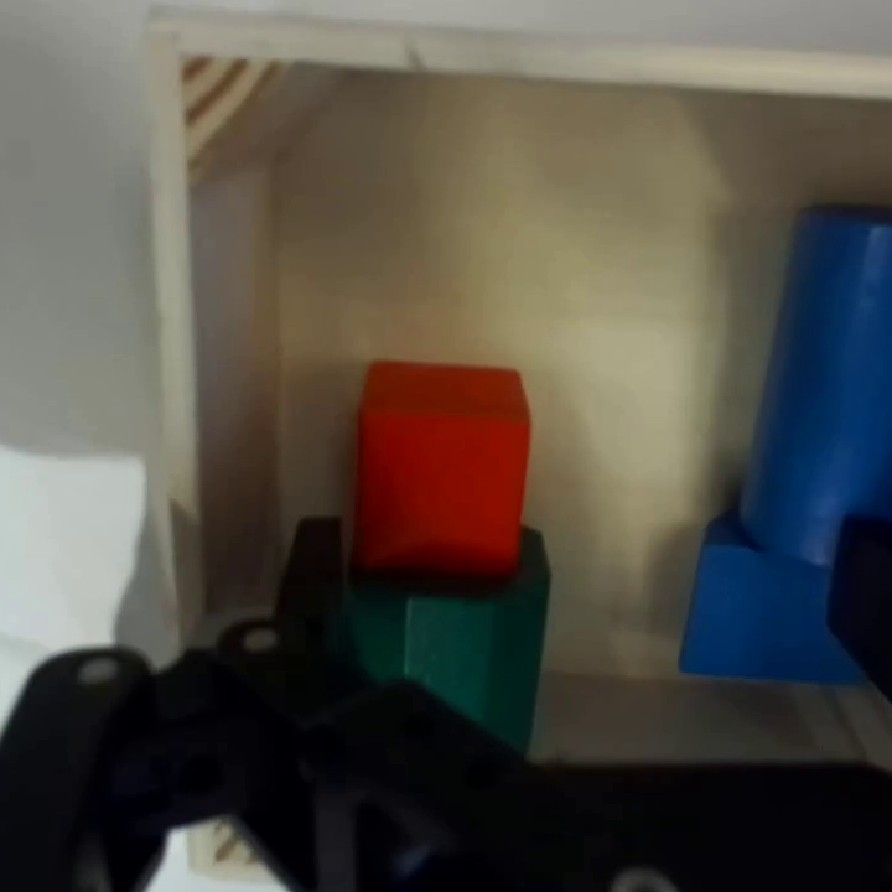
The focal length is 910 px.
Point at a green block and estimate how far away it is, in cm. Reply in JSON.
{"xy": [446, 633], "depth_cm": 15.9}
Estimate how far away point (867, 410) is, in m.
0.153
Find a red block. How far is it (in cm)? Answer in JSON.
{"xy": [446, 419], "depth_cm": 15.7}
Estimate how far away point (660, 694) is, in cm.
20.0
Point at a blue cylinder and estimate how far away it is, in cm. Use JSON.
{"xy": [886, 264], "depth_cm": 14.7}
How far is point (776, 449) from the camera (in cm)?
16.5
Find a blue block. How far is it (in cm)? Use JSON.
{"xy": [760, 636], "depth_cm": 17.4}
